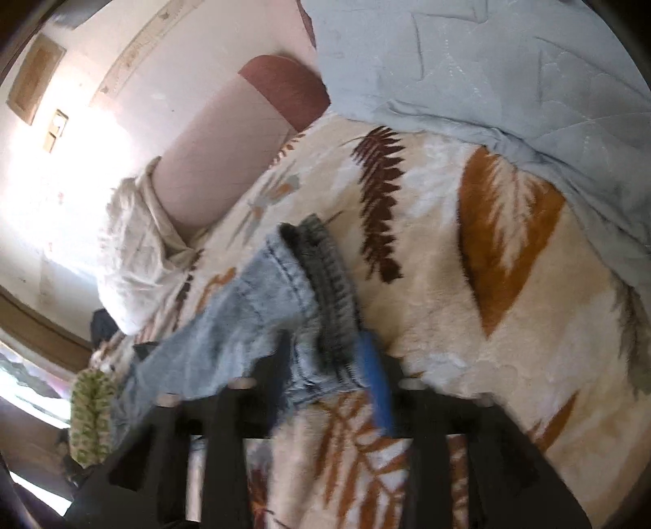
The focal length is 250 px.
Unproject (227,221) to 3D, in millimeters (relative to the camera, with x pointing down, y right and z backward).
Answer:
(-97, -185, -454)

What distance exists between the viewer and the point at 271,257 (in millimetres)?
198

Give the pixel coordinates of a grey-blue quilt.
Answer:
(509,69)

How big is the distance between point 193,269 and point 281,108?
14.20 inches

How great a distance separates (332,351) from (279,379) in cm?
7.3

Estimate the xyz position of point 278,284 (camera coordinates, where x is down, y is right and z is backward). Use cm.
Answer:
(1.1, -3.5, -19.6)

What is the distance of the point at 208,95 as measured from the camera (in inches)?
21.67

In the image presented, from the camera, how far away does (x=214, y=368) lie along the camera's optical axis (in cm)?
21.4

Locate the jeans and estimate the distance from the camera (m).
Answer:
(261, 318), 0.205 m

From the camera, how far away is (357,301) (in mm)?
182

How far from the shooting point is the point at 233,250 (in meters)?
0.366

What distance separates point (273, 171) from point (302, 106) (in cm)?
15.1

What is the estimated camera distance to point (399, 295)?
0.539 ft

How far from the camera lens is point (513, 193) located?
131mm

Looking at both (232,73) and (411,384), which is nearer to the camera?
(411,384)

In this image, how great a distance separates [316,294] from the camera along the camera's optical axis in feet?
0.591

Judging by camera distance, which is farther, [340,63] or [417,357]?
[340,63]

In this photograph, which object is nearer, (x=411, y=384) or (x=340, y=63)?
(x=411, y=384)

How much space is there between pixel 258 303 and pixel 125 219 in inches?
20.69
